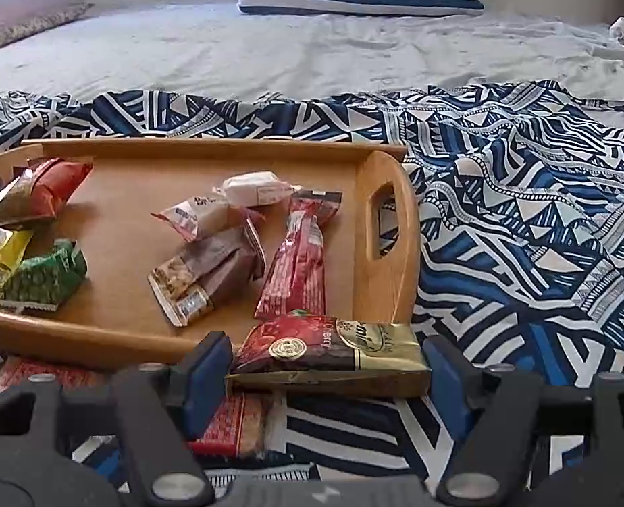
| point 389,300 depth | 10 inches |
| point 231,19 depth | 45 inches |
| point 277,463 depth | 8 inches |
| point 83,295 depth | 11 inches |
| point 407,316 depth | 9 inches |
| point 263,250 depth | 12 inches |
